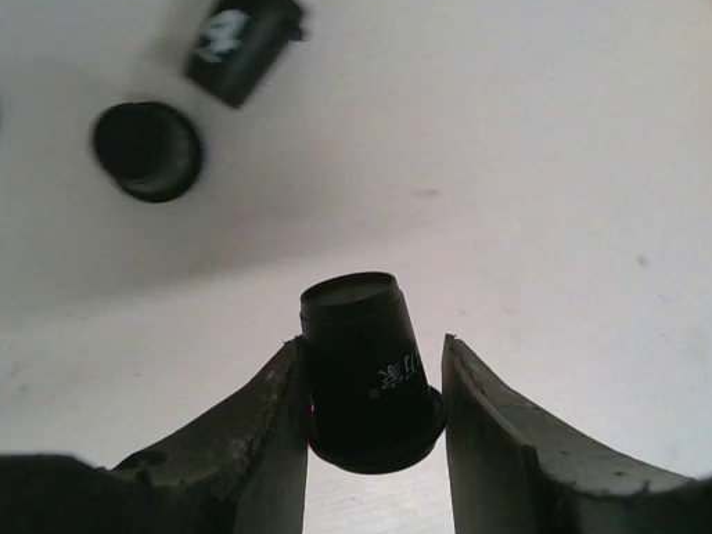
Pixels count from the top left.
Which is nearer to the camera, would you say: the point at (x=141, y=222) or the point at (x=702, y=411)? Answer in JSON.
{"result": "point at (x=141, y=222)"}
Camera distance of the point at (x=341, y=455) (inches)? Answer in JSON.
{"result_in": 5.0}
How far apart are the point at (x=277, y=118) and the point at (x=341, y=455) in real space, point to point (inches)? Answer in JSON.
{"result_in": 5.5}
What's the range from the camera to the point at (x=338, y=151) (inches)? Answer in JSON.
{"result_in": 8.6}
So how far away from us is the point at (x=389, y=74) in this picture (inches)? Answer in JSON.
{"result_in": 8.7}
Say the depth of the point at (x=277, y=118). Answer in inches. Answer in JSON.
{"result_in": 8.4}
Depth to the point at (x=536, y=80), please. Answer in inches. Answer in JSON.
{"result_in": 9.1}
